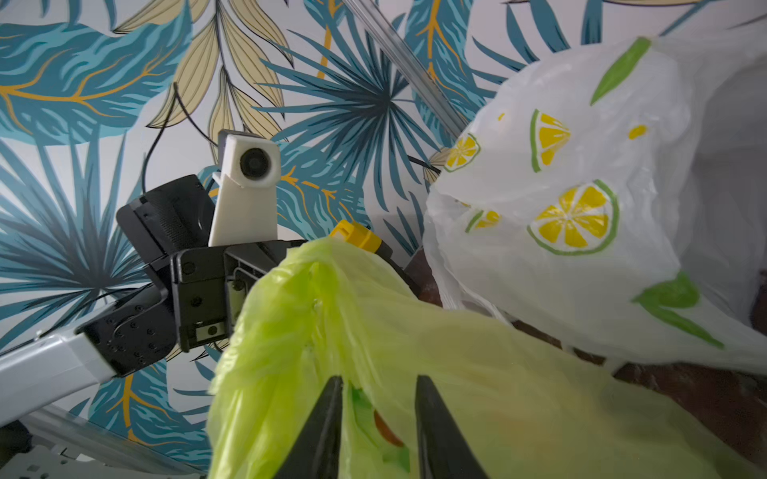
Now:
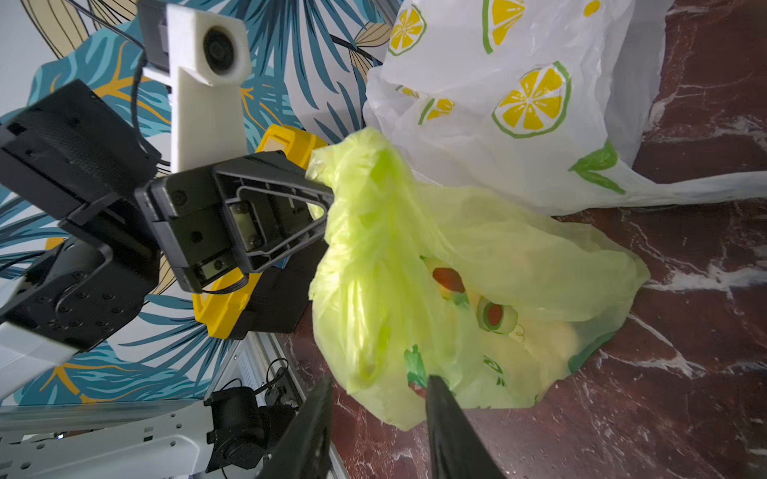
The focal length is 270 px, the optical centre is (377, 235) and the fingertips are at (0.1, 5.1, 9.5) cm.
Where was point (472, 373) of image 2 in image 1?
out of view
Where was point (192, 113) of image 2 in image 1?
[229, 205]
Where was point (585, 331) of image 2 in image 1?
out of view
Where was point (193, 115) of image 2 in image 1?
[229, 207]
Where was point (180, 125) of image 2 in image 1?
[218, 212]
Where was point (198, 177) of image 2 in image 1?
[214, 253]
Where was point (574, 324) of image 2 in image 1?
out of view
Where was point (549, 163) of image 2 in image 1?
[605, 290]
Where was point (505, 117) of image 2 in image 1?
[542, 232]
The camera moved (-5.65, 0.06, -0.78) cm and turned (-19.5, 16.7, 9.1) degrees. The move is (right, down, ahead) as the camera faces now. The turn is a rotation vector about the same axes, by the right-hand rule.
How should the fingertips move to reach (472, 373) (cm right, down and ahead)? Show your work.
In image 1: out of view, so can't triangulate
Estimated depth ~ 13.6 cm
Right of the camera ~ 4.8 cm
Down from the camera ~ 6.5 cm
From the fingertips = (right, down, depth) - fingertips = (4.8, 6.5, 13.6) - (0.1, 5.1, 9.5) = (4.7, 1.4, 4.1) cm
Is that point where the fingertips would close? no
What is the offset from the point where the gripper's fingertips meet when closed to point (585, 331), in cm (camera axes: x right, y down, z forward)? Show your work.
In image 1: out of view, so can't triangulate
Estimated depth ~ 21.3 cm
Right of the camera ~ 16.5 cm
Down from the camera ~ 7.1 cm
From the fingertips = (right, down, depth) - fingertips = (16.5, 7.1, 21.3) - (0.1, 5.1, 9.5) = (16.4, 2.0, 11.8) cm
Is that point where the fingertips would close? no
